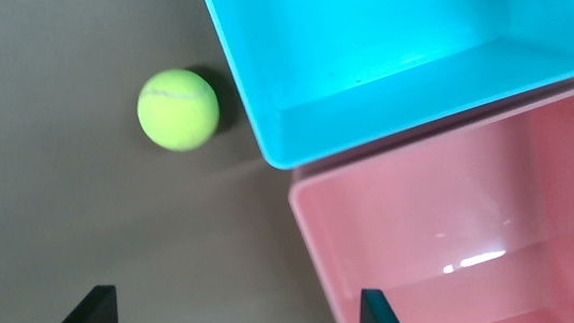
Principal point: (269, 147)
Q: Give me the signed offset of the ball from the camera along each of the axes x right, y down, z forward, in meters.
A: (-0.073, -0.036, 0.329)
